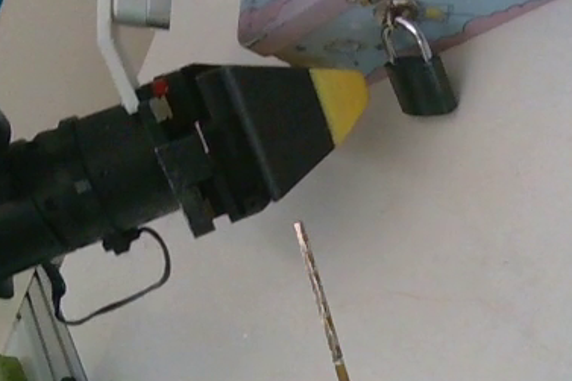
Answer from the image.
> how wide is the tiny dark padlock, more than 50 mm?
no
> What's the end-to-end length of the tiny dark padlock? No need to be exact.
Roughly 50 mm at its longest.
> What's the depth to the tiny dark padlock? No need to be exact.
The camera is 282 mm from the tiny dark padlock.
